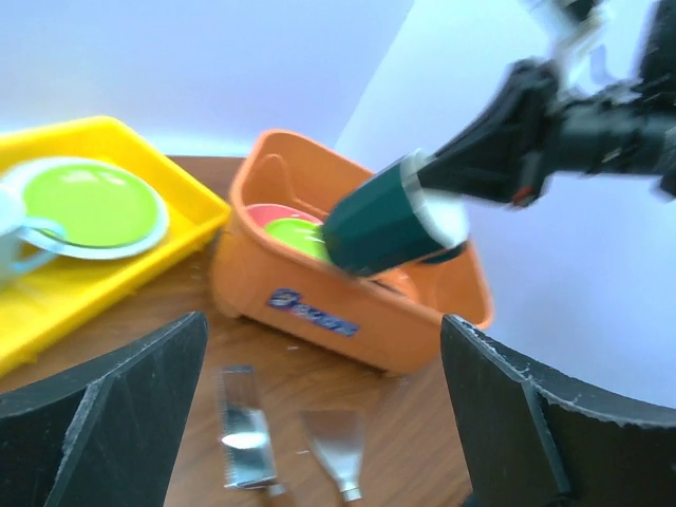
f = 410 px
> Which way, and how far, should the hand shift sideways to be centered on the mug at (15,222) in meters?
left: 0.296 metres
> How far forward must the end effector still travel before its fingertips draw level with the mug at (15,222) in meters?
about 0.197 metres
> Relative to the gripper, how far over to the left or right is the tray at (53,300) in meters?
left: 0.311 metres
> For this image, determine the depth of the tray at (53,300). In meters, please.
about 0.448 metres
